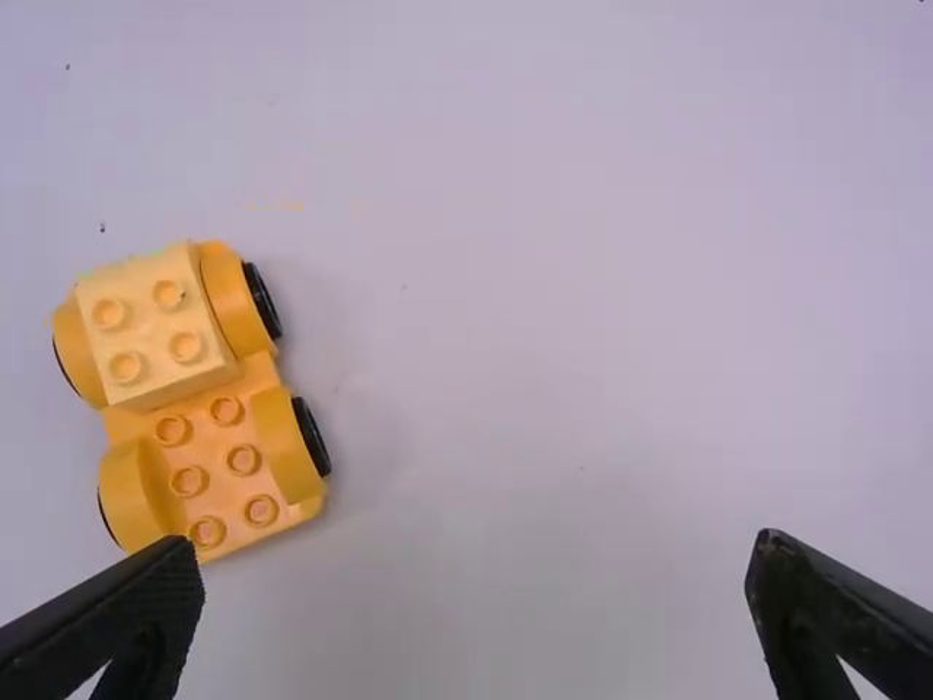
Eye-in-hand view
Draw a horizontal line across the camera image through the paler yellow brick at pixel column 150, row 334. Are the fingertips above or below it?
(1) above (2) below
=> 2
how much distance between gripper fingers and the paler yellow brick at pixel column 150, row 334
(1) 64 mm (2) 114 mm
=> 2
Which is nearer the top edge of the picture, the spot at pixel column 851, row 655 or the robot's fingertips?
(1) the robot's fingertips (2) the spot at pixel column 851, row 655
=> 1
